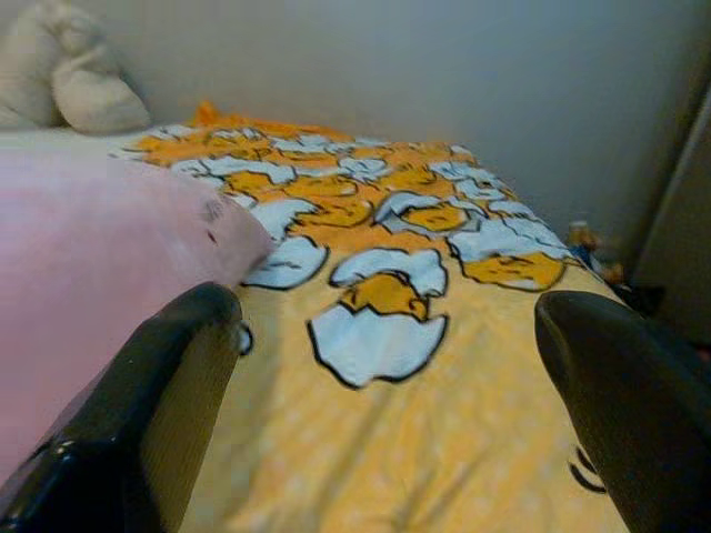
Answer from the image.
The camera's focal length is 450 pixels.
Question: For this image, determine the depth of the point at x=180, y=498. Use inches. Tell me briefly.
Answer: The point at x=180, y=498 sits 2.8in from the camera.

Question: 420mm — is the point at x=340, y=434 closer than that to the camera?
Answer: yep

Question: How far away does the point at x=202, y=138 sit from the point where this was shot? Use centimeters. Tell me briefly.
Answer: Seen from the camera, the point at x=202, y=138 lies at a depth of 111.7cm.

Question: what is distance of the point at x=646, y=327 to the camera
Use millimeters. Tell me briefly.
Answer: The range from the camera to the point at x=646, y=327 is 77mm.

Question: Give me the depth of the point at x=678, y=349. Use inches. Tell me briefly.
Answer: Along the camera's viewing axis, the point at x=678, y=349 is 2.8in out.

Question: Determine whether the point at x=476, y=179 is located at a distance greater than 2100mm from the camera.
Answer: nope

